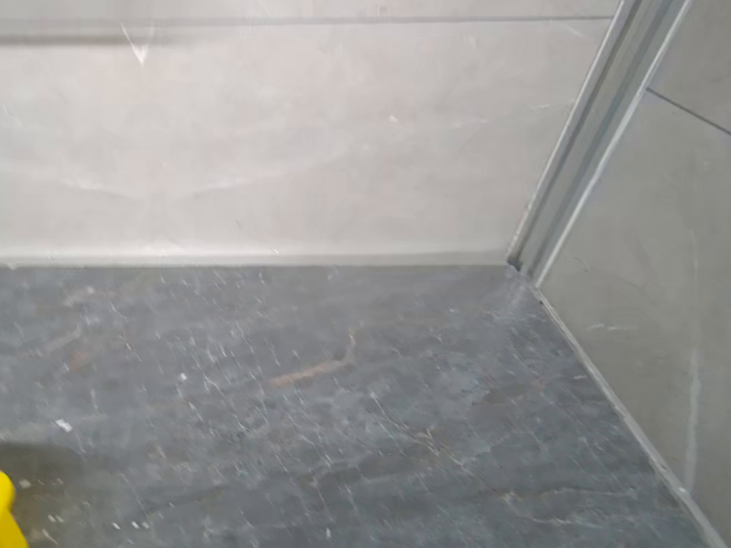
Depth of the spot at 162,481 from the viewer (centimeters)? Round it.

roughly 32 cm

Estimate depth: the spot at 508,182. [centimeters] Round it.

roughly 60 cm

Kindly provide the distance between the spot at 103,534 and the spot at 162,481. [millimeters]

roughly 53 mm

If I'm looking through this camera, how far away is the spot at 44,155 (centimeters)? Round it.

roughly 45 cm

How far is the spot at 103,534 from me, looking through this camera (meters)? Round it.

roughly 0.28 m

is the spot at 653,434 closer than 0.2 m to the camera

no

